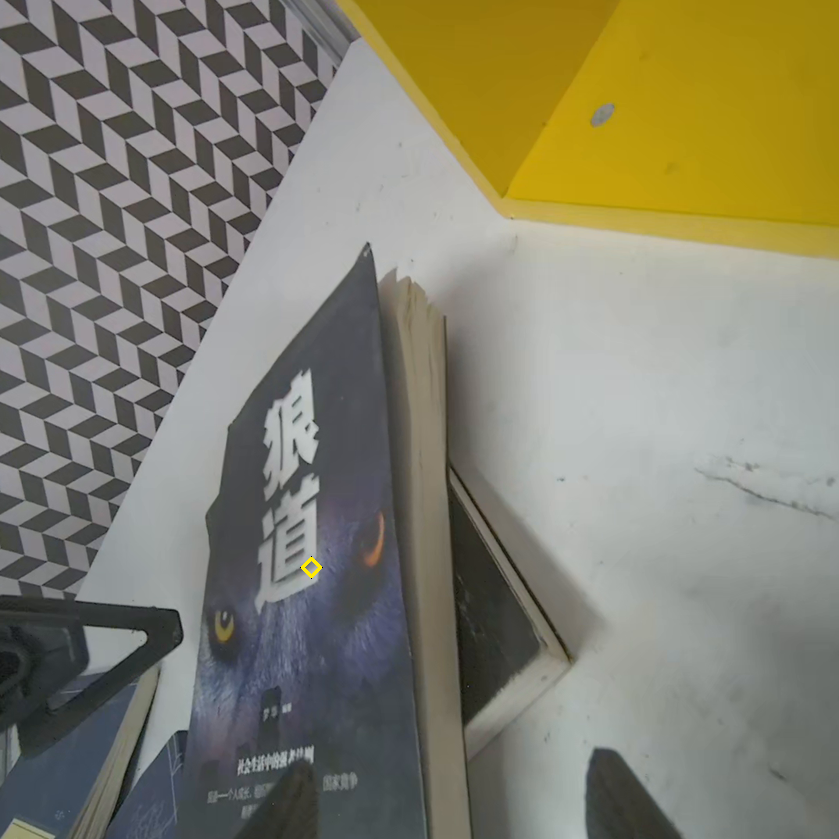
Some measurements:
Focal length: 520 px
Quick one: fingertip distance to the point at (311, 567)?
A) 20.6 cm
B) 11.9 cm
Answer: B)
